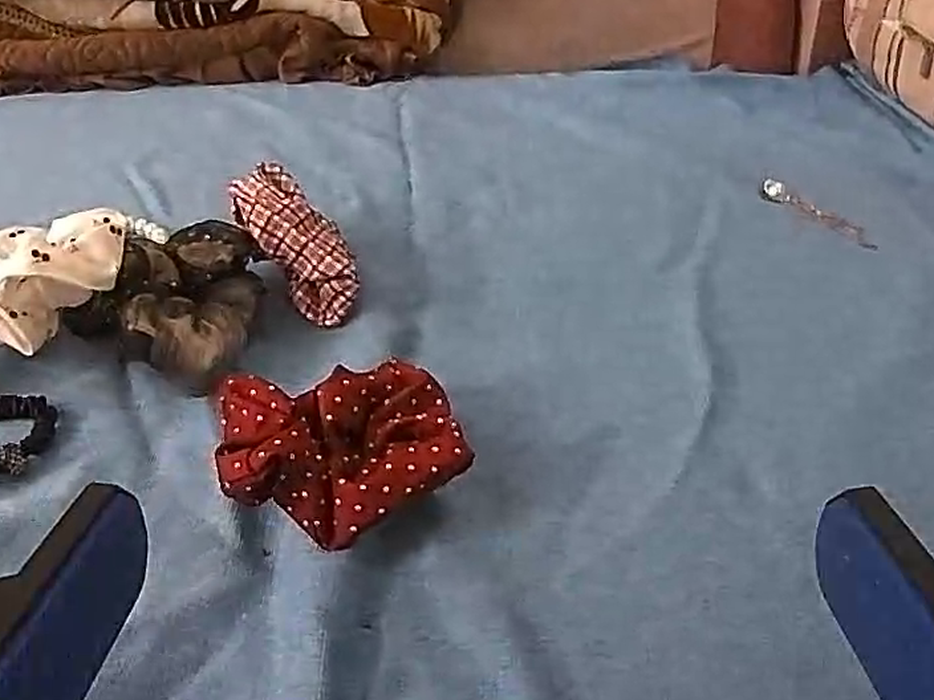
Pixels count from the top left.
is the red-checked scrunchie located at (353, 450) too wide for a gripper opening of 6in?
No.
What displacement of the white scrunchie located at (51, 269), in camera-frame left/right, up/down and forward/back, would make it coincide with the red-checked scrunchie located at (353, 450)? No need to be exact.
Right 5in, down 3in and back 0in.
